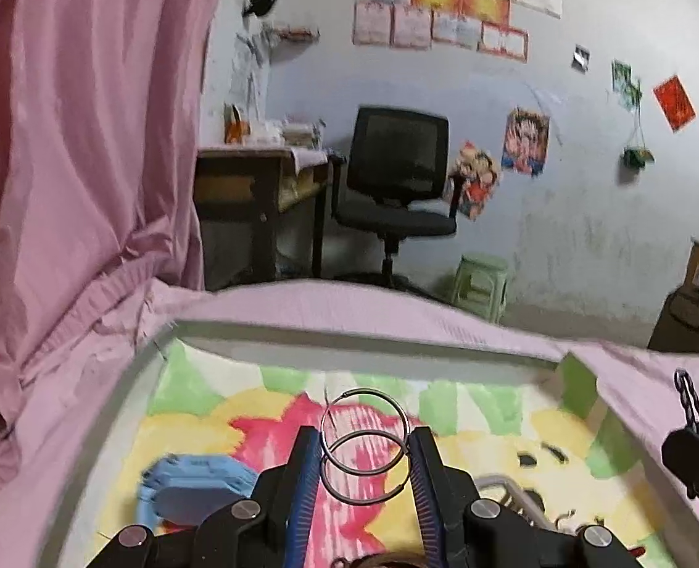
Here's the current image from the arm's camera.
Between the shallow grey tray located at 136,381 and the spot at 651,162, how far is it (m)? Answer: 2.591 meters
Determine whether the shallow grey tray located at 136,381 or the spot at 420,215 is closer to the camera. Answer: the shallow grey tray located at 136,381
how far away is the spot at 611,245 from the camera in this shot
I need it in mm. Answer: 1943 millimeters
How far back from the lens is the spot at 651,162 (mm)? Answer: 1687 millimeters
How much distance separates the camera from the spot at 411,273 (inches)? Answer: 82.7 inches
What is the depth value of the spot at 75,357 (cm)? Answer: 46.2 centimeters
